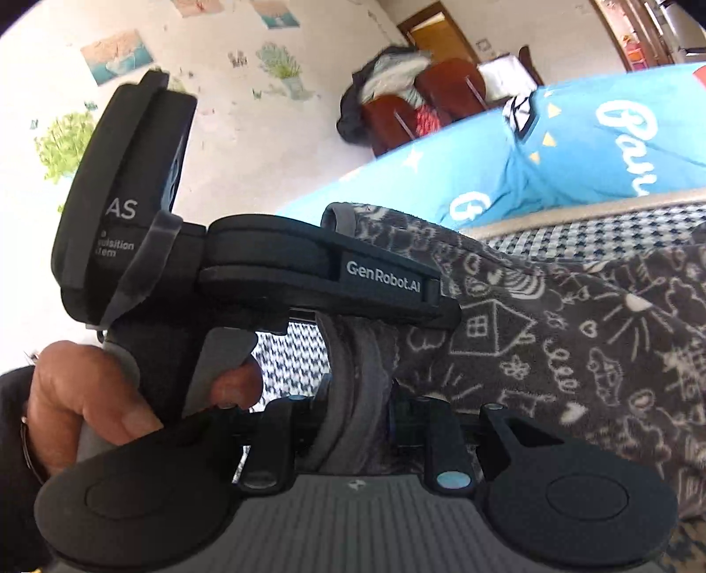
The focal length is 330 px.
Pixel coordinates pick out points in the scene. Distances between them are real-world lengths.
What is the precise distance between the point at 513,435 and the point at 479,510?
28 mm

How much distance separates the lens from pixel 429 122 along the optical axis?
1.52 m

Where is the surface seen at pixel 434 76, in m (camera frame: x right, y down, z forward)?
(0.386, -1.131, 1.294)

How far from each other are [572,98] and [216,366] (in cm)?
49.6

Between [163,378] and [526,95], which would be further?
[526,95]

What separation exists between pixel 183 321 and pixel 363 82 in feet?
5.76

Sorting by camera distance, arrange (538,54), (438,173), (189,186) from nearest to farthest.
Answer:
(438,173) < (189,186) < (538,54)

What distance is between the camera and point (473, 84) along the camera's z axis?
125.2 centimetres

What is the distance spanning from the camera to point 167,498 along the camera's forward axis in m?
0.05

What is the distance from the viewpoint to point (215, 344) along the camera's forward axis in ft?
0.39

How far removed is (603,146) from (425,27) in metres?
4.24

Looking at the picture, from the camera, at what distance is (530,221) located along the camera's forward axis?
40.3 centimetres

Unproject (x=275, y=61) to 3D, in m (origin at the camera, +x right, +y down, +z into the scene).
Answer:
(-0.457, -1.391, 1.448)

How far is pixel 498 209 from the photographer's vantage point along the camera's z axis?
44.9cm

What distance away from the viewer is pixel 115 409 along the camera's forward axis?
0.08 m

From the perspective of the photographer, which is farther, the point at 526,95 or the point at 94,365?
the point at 526,95

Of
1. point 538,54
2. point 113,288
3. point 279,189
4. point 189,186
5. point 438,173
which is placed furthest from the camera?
point 538,54

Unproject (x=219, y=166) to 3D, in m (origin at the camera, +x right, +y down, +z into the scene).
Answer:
(-0.590, -0.606, 1.247)

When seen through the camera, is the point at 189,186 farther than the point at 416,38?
No

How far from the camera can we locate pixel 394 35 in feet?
7.60

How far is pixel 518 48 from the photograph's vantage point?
251.7cm

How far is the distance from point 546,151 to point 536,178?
4.2 cm

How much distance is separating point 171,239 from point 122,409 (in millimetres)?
58
